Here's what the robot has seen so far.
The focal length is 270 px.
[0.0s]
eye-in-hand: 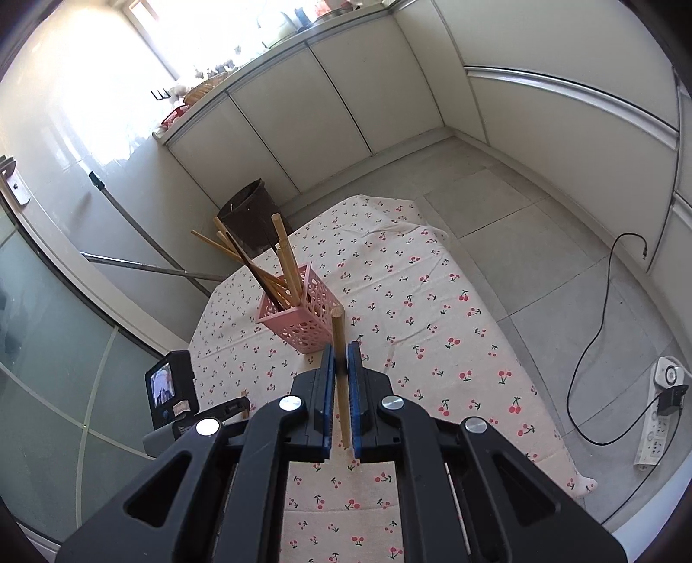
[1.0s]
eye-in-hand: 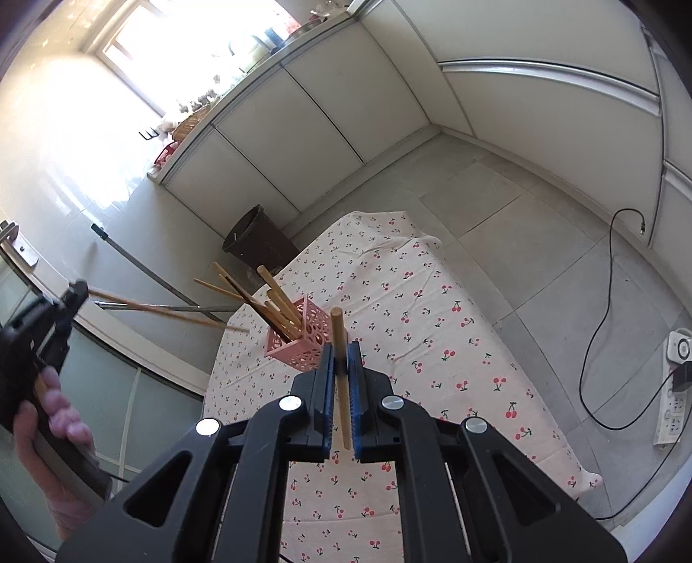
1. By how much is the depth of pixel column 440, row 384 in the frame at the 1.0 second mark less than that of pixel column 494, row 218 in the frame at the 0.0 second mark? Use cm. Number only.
41.4
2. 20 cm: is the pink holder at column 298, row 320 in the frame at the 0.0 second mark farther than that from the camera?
yes
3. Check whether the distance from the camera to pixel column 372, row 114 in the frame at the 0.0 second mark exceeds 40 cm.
yes
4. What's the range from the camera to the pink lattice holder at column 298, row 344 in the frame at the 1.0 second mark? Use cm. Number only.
32.5
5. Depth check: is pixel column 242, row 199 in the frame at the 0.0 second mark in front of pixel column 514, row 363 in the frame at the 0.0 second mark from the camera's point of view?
no
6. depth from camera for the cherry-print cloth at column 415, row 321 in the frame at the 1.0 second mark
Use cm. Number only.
35.3
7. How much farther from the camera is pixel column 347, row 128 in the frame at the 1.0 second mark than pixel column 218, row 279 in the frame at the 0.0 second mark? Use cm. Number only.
27.1
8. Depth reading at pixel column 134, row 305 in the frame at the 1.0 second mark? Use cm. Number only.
59.8
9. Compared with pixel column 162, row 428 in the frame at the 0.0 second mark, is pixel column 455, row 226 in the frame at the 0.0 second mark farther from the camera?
yes
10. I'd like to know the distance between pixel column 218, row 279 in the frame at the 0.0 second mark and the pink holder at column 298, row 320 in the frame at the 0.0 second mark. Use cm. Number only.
58.5
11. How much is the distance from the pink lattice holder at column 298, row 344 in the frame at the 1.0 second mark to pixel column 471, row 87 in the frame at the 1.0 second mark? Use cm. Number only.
83.4
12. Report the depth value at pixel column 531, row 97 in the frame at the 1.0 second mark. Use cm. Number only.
36.9
